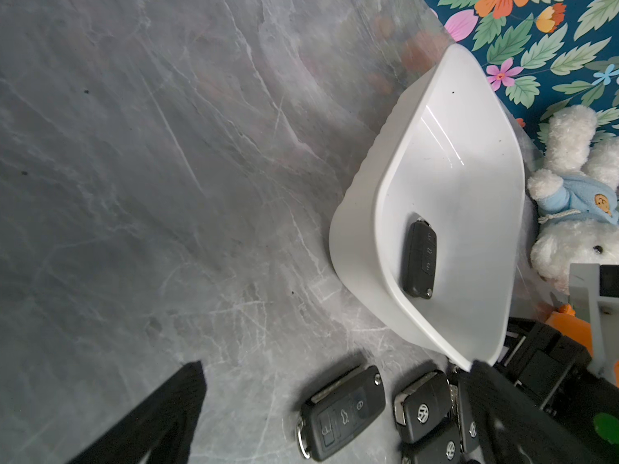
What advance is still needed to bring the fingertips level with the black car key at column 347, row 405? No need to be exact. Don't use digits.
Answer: Forty-six millimetres.
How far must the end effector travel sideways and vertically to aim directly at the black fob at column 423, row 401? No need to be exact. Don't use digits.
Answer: Right: sixty-seven millimetres, down: one hundred thirty-five millimetres.
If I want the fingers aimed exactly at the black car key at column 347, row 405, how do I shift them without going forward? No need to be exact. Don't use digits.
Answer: Right: four millimetres, down: ninety-three millimetres.
